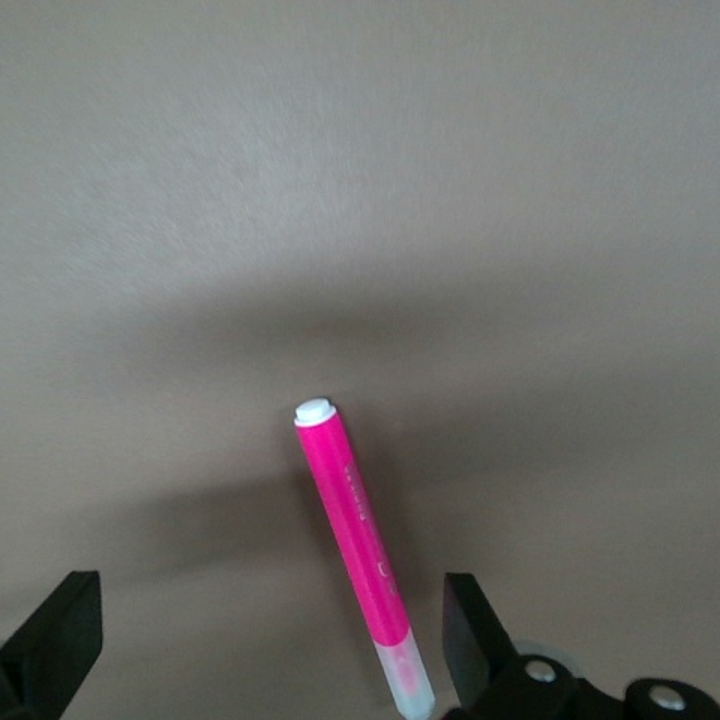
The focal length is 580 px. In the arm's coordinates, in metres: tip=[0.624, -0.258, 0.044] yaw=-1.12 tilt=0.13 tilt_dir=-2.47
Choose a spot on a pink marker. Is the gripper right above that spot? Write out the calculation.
Pink marker: at (354, 548)
Spot straight below the gripper: (279, 500)
Offset right in the image: about 0.028 m
Offset up in the image: about -0.017 m
Image right, in the arm's axes = (cos(yaw), sin(yaw)) = (cos(-1.12), sin(-1.12)) = (0.436, -0.900)
Image up, in the arm's axes = (-sin(yaw), cos(yaw)) = (0.900, 0.436)
Move = offset right * image right + offset up * image up = 0.028 * (0.436, -0.900) + (-0.017) * (0.900, 0.436) = (-0.003, -0.033) m
New position = tip + move = (0.624, -0.258) + (-0.003, -0.033) = (0.621, -0.291) m
Distance to move = sqrt((-0.003)^2 + (-0.033)^2) = 0.033 m
Lined up (within 0.02 m)? 0.033 >= 0.02, so no
